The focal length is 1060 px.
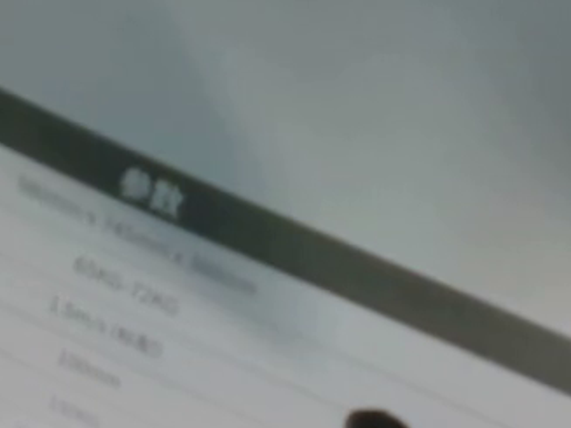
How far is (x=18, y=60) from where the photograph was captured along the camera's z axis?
16.2 cm

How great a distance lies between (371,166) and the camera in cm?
15.1

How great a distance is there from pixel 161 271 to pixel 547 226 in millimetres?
59

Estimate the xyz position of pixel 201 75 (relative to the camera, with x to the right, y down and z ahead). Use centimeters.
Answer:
(-1.2, -2.0, 15.3)

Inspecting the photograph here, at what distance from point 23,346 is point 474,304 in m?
0.076

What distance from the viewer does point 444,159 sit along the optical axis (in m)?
0.147

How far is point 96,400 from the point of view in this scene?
0.582ft

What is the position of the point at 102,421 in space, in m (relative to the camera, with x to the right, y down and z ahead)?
(-0.031, 0.035, 0.178)

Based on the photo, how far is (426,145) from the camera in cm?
14.7

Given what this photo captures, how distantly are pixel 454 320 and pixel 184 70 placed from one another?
0.175 feet

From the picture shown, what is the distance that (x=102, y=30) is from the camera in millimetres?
156

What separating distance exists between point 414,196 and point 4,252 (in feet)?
0.227

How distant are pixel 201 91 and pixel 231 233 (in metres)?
0.022

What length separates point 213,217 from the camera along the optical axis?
0.160 m

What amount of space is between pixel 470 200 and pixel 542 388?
0.030 metres

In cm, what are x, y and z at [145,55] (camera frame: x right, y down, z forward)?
(-2.1, -2.3, 15.5)

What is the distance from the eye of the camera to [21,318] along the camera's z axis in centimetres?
17.6

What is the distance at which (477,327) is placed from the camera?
0.154 meters
